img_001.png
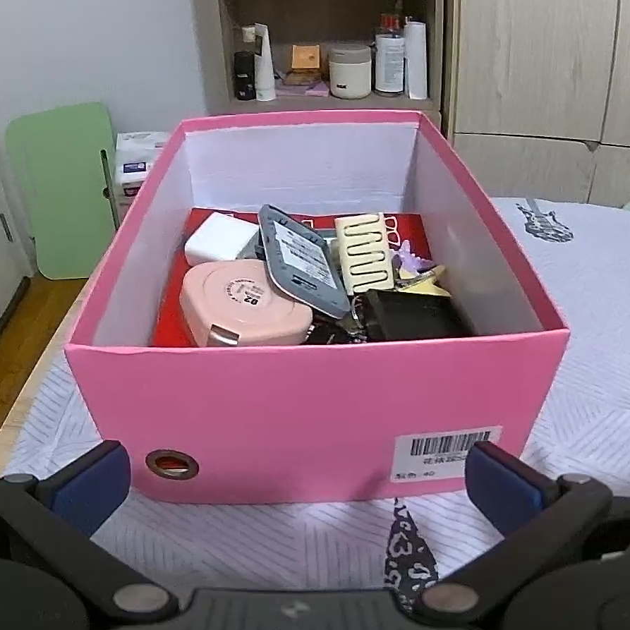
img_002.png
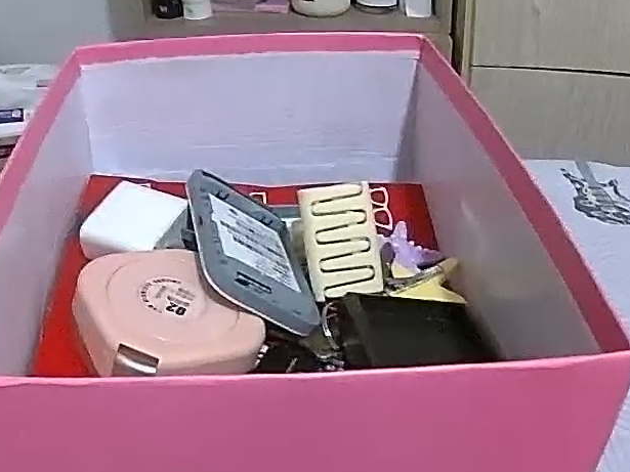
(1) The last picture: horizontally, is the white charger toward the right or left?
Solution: Left
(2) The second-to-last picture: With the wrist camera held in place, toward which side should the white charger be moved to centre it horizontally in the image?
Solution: Right
